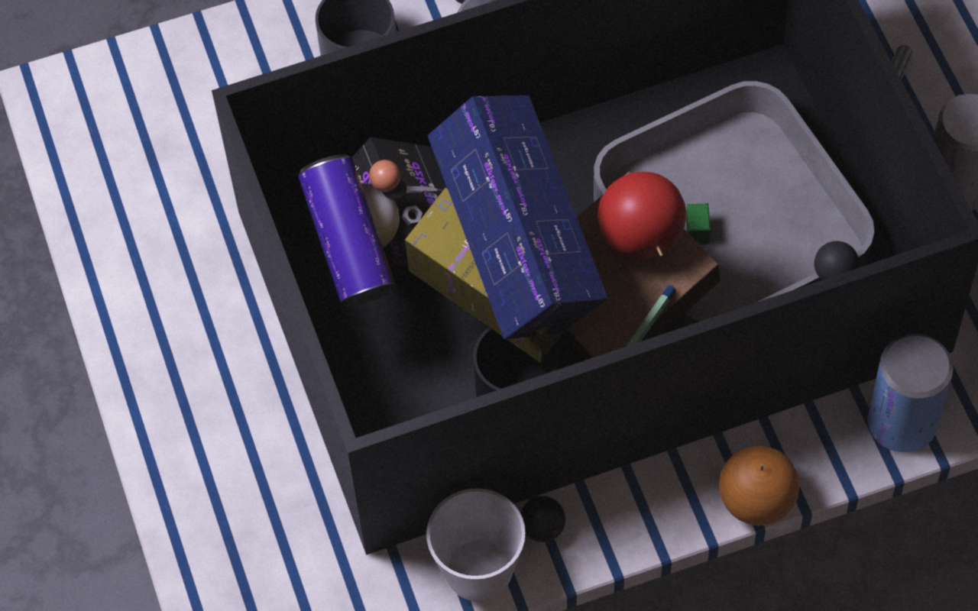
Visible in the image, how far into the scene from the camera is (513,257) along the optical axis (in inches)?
88.26

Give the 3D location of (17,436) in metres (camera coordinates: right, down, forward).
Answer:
(-0.578, 0.161, 3.118)

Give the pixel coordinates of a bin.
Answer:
[747, 191]

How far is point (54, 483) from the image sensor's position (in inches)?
121.50

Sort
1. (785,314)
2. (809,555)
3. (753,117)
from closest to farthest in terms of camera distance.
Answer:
1. (785,314)
2. (753,117)
3. (809,555)

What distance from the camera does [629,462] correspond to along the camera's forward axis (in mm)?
2404

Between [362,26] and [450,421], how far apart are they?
1.988ft

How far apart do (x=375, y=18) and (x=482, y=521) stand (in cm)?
58.4

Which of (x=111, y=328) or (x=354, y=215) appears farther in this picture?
(x=111, y=328)

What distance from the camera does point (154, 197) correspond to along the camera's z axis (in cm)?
256.6

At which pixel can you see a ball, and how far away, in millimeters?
[835,260], 2400 millimeters

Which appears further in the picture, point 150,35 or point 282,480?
point 150,35

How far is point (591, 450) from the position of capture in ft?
7.713

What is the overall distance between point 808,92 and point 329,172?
0.549 metres

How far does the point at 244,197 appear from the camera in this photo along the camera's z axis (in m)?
2.392

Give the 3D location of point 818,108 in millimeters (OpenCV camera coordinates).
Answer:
(335, -201, 2584)

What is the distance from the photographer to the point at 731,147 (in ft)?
8.425

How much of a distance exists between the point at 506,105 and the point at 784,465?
1.371 ft

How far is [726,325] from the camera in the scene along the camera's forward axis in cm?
222.9
